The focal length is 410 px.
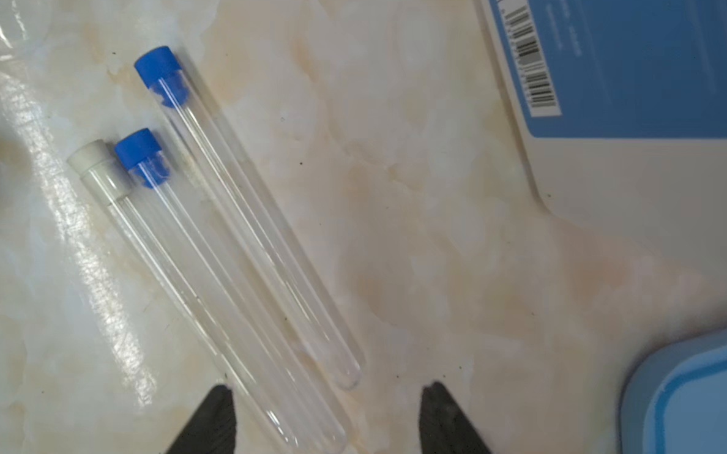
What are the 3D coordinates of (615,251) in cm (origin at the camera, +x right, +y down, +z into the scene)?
(13.1, 1.0, 23.2)

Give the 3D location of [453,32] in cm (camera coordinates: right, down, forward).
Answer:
(4.2, -8.6, 18.7)

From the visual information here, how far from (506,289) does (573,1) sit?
0.425ft

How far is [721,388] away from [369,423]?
0.20 metres

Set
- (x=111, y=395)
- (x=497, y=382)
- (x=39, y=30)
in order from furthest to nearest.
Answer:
1. (x=497, y=382)
2. (x=111, y=395)
3. (x=39, y=30)

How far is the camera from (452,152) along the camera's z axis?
198 mm

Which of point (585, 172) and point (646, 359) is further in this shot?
point (646, 359)

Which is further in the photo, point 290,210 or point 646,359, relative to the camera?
point 646,359

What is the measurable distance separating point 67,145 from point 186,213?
0.05 m

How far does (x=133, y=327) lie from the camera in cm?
17.4

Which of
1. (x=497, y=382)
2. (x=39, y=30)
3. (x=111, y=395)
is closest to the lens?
(x=39, y=30)

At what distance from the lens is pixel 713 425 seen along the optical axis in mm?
263

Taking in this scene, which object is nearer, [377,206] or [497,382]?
[377,206]

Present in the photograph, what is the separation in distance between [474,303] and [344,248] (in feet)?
0.24

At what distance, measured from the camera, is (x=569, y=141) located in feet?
0.55

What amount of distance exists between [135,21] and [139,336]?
0.12 m

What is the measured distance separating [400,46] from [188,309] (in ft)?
0.47

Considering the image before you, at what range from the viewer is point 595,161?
0.519 ft

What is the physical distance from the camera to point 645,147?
0.440 ft

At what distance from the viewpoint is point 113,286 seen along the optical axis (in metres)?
0.17

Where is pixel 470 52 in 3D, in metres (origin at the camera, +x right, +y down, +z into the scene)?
(0.050, -0.078, 0.191)

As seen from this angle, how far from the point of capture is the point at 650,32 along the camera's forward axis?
11.3 cm

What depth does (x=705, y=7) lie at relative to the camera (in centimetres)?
9.9
